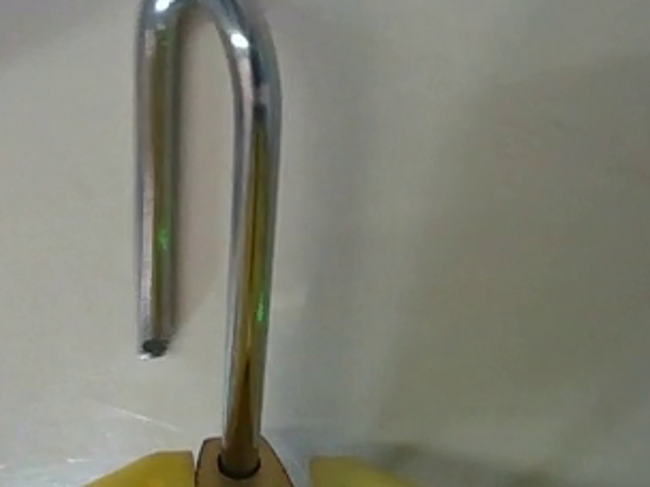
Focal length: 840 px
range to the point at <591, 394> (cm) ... 8.8
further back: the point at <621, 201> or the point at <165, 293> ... point at <165, 293>
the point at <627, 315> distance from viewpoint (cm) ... 8.3
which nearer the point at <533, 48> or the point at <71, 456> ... point at <533, 48>
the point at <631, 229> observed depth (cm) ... 7.8
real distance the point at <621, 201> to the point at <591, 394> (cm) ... 2.2
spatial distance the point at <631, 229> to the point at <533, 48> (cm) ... 1.9
